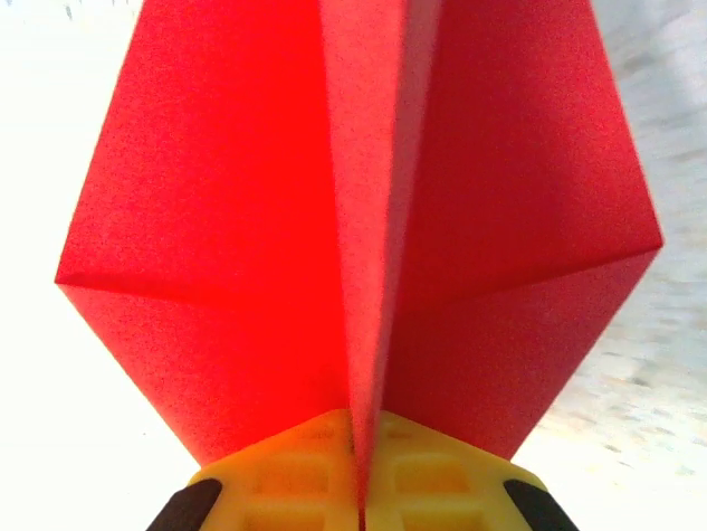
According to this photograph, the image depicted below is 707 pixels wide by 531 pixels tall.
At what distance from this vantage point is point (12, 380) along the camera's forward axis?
0.505 feet

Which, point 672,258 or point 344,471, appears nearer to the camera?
point 344,471

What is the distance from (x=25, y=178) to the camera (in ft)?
0.442

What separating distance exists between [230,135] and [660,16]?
0.297ft

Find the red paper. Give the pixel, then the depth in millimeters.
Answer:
[220,245], 65 millimeters

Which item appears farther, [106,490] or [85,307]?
[106,490]

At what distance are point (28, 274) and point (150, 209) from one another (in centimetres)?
11.1

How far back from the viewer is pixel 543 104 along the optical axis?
0.237 feet

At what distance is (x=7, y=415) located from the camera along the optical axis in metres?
0.158

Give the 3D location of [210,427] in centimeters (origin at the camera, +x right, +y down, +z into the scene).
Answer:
(-2.6, 3.0, 8.0)

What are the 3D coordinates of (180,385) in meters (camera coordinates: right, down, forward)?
(-0.029, 0.020, 0.073)

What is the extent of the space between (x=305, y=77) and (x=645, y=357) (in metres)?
0.099

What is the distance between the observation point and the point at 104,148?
64 millimetres

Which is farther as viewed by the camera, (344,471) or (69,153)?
(69,153)

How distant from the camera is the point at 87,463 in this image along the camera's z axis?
0.154 metres

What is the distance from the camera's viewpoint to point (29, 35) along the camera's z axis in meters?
0.124

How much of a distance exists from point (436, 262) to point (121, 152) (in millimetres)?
50

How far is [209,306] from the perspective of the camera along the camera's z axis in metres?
0.064
